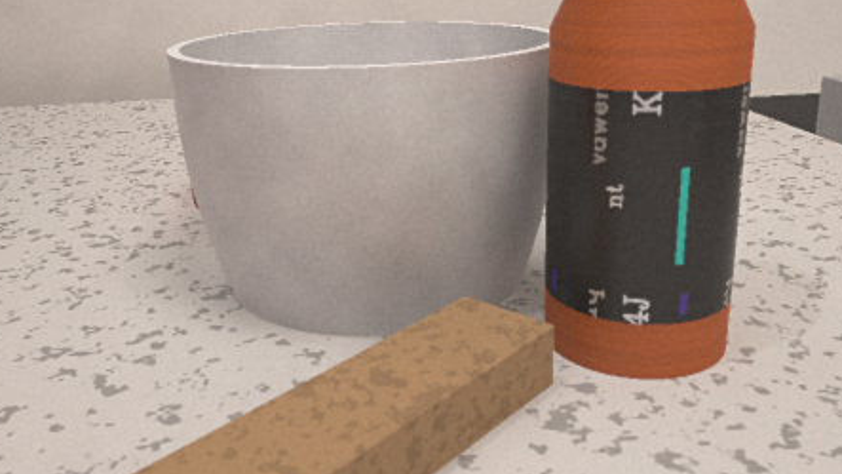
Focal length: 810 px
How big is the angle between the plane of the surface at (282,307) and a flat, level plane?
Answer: 71 degrees
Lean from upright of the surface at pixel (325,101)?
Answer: 1 degree
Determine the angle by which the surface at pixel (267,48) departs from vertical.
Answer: 1 degree
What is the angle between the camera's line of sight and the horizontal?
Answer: 20 degrees
